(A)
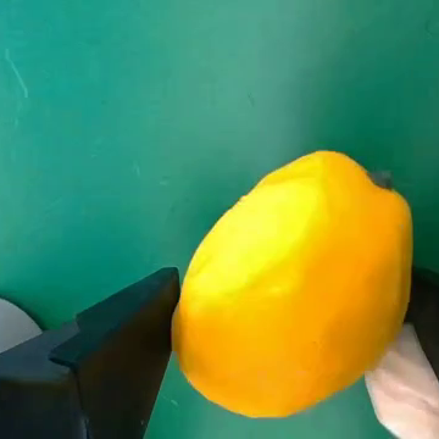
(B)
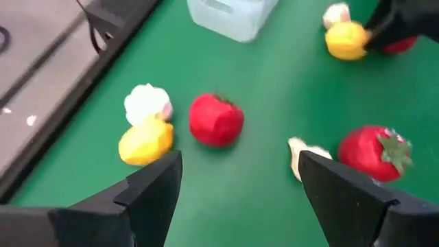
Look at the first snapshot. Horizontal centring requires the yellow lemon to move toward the left.
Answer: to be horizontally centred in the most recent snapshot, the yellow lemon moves right.
